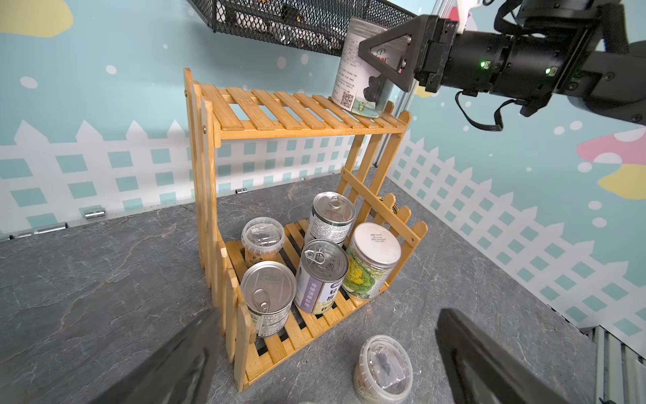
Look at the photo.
Of the two, the surface at 443,229 and the wooden shelf near 279,111, which is closest to the camera? Answer in a sentence. -> The closer one is the wooden shelf near 279,111.
For this image, is the camera closer to the surface at 223,383 or not, when compared with the surface at 227,127? Yes or no? -> No
what is distance of the surface at 66,91 to the camera
Tell me briefly. -> Estimated at 32.3cm.
50cm: is the surface at 236,138 farther than that from the camera? Yes or no? -> No
distance from camera to the surface at 497,182? Tell me briefly. -> About 64.8cm.
